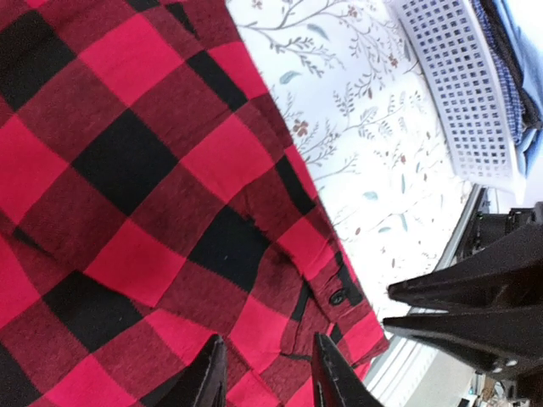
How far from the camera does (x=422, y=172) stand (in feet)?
1.002

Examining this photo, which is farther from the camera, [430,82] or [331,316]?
[430,82]

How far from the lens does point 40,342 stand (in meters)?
0.101

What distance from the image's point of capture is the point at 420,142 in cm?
30.7

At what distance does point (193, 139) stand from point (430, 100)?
33.6 cm

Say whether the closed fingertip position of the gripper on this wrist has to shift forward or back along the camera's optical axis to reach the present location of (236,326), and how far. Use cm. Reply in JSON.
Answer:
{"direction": "forward", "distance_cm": 6.4}

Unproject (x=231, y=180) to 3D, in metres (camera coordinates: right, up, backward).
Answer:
(-0.021, 0.011, -0.159)

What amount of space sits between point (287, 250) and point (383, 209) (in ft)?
0.438

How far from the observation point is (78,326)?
11.5cm

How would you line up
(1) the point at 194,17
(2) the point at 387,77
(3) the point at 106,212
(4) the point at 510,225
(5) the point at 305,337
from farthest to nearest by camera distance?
(4) the point at 510,225
(2) the point at 387,77
(5) the point at 305,337
(1) the point at 194,17
(3) the point at 106,212

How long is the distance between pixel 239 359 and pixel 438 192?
31.2 centimetres

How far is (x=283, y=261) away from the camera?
171 mm

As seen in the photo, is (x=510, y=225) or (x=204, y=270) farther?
(x=510, y=225)

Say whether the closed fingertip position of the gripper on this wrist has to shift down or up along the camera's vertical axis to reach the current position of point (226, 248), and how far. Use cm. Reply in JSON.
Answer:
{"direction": "up", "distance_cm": 2.5}

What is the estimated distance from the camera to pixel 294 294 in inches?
6.75

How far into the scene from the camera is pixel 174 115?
0.134 m

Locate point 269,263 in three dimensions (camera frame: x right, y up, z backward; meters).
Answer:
(0.000, -0.037, -0.167)

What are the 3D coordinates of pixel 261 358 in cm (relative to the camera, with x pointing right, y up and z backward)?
(-0.5, -10.5, -17.2)

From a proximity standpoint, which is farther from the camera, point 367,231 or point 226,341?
point 367,231

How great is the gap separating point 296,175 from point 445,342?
0.125 meters

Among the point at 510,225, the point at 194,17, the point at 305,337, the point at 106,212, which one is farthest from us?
the point at 510,225

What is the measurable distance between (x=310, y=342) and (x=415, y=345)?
0.718 ft

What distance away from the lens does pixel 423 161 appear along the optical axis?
0.310 m

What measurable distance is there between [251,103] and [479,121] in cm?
29.5

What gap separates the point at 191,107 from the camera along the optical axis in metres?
0.139

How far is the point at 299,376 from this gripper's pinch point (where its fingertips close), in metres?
0.123

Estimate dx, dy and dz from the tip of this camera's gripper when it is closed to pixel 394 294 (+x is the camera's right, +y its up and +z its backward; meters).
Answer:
(0.061, 0.005, -0.034)
